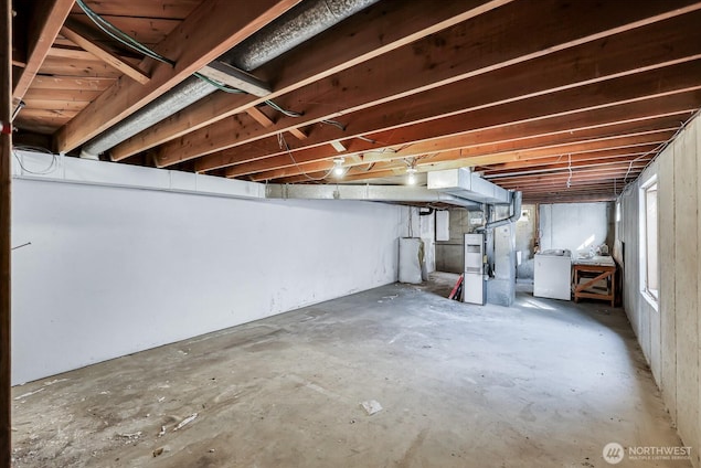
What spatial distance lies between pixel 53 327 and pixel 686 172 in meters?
5.30

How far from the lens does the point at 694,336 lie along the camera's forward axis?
189cm

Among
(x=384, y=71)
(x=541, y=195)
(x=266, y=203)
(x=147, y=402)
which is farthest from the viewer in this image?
(x=541, y=195)

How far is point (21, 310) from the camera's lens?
2.89m

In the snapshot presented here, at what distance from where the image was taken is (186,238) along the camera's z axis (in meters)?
4.06

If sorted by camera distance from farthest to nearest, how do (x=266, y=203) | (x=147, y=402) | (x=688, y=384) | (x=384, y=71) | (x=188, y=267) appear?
(x=266, y=203) > (x=188, y=267) > (x=147, y=402) > (x=688, y=384) > (x=384, y=71)

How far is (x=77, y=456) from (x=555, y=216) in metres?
9.79

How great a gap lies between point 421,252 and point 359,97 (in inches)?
263

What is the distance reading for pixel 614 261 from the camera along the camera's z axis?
637cm

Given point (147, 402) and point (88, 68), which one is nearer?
point (88, 68)

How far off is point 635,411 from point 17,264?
17.5 feet

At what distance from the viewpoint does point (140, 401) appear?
2.60 metres

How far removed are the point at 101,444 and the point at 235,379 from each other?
1.05 metres

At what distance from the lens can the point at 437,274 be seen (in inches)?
377

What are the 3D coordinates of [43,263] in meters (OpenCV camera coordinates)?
(-2.90, 0.28, 3.01)

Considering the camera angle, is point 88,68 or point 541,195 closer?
point 88,68

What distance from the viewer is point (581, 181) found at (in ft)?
15.2

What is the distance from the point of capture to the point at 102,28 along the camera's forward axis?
4.13 feet

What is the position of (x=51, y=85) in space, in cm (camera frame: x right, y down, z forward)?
(-181, -90, 192)

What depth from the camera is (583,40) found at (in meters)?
1.15

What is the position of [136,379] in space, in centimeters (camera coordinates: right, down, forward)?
(-201, 136, 298)

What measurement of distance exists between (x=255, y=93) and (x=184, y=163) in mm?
2770

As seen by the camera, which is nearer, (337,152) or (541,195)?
(337,152)
